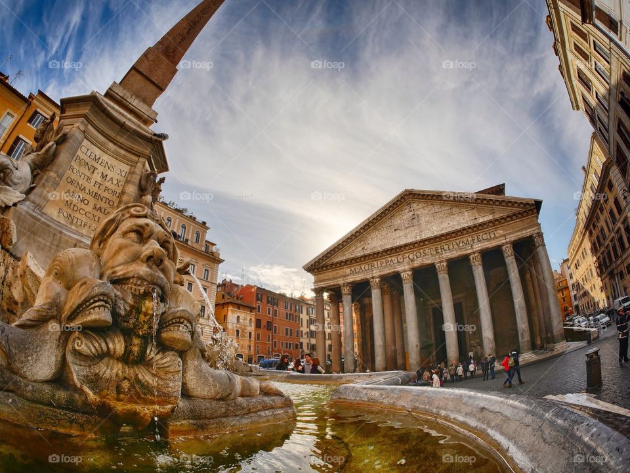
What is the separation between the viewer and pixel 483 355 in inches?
784

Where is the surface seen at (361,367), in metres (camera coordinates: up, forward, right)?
(-9.43, 23.86, 3.38)

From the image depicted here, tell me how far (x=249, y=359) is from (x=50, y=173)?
133 feet

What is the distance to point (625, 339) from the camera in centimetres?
795

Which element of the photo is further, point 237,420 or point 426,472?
point 237,420

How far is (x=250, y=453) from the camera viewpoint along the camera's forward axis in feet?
7.07

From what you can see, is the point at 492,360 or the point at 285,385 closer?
the point at 285,385

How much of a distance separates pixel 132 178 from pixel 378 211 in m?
20.4

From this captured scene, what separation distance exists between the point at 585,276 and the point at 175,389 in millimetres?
57109

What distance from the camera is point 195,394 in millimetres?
2607

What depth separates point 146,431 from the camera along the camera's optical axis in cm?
224

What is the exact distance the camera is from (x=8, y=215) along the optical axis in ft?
12.7

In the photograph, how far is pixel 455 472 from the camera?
179 centimetres

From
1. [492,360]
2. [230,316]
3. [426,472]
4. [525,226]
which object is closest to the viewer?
[426,472]

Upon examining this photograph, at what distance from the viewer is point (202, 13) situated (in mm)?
7953

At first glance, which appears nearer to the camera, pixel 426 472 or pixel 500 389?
pixel 426 472

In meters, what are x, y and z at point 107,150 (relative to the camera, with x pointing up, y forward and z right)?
(1.40, 5.43, -3.41)

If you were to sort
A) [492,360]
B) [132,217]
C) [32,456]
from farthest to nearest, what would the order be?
[492,360] → [132,217] → [32,456]

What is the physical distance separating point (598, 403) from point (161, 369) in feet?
16.7

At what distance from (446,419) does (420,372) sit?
53.3ft

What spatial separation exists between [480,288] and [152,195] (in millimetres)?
18638

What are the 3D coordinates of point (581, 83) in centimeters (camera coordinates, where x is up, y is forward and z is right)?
(1063, 2297, 1846)

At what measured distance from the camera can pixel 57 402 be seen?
76.5 inches
